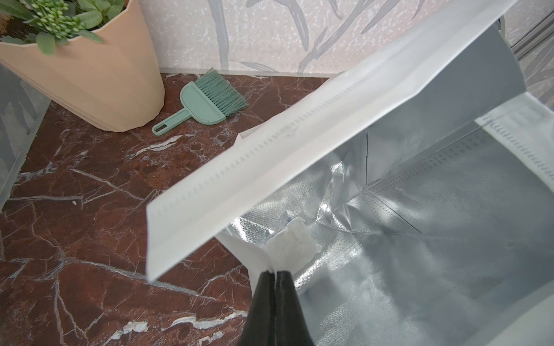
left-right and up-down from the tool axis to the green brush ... Left: 5.7in and up: 1.0in.
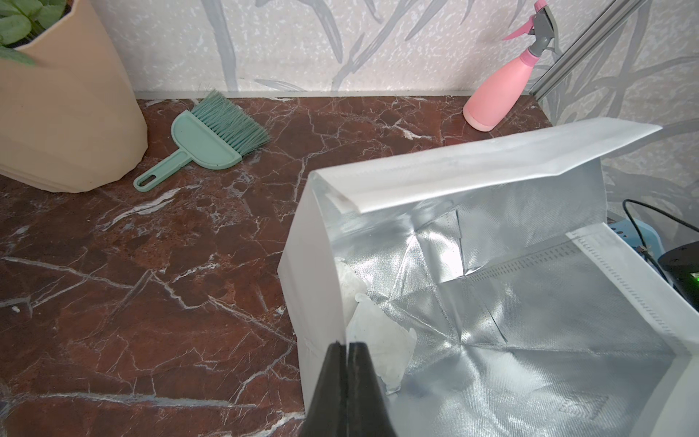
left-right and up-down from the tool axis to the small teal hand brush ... Left: 8.4in and up: 0.8in.
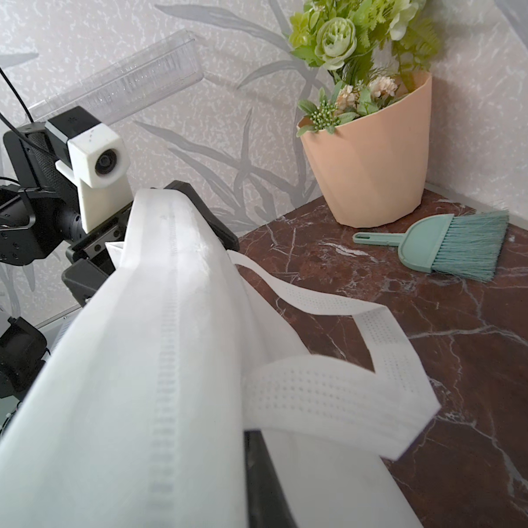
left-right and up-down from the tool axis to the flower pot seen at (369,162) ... Right: 7.7in and up: 0.8in.
